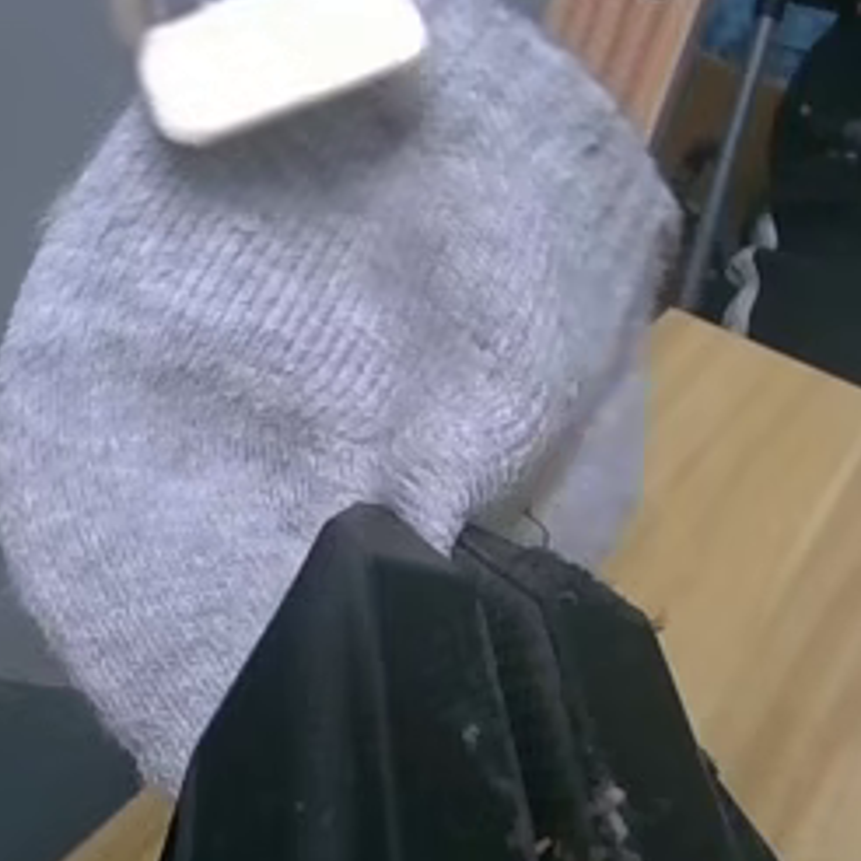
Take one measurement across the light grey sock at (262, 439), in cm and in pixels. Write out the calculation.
Physical size ≈ 6.2 cm
Edges: (57, 652), (600, 92)
Size in pixels = √((600 - 57)² + (652 - 92)²) = 780 px
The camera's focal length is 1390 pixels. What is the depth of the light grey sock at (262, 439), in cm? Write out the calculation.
Distance from the camera = focal length × physical size / size in pixels = 1390 × 6.2 / 780 = 11.0 cm
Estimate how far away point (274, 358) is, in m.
0.10
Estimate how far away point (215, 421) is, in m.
0.10
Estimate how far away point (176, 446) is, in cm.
10.2
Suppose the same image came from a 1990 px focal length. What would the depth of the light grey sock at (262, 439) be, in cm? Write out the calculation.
Distance from the camera = focal length × physical size / size in pixels = 1990 × 6.2 / 780 = 15.8 cm
